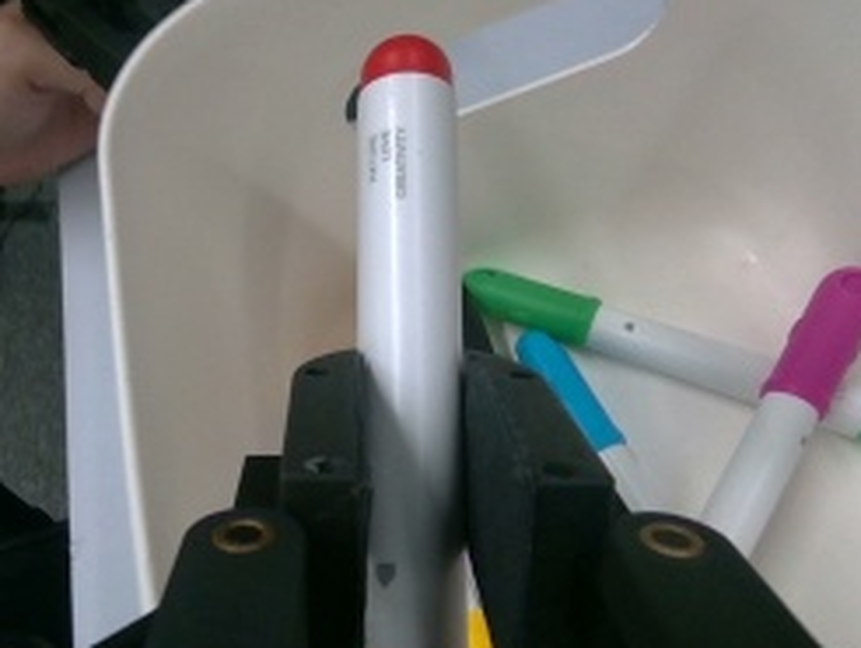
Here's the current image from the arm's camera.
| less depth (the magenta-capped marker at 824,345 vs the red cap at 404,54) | red cap |
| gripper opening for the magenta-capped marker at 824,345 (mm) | 17 |
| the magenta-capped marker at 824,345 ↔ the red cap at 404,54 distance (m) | 0.17 |
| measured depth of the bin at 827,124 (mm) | 206 |
